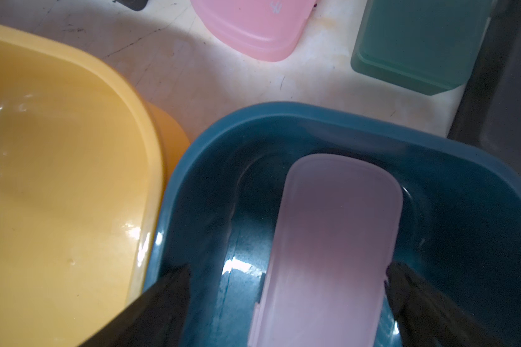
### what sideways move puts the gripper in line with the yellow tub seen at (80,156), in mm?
It comes to 151 millimetres to the left.

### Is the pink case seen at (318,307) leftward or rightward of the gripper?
Pretty sure it's right.

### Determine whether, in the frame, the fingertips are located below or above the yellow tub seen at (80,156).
In the frame, the fingertips are below the yellow tub seen at (80,156).

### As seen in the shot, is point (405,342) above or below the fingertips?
Point (405,342) appears below the fingertips in the shot.

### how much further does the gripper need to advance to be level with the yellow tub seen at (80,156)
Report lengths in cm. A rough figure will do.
7 centimetres.

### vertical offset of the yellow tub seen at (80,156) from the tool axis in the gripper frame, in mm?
Shift 25 millimetres up.

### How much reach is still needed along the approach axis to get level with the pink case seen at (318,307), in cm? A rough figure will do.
Approx. 2 centimetres.

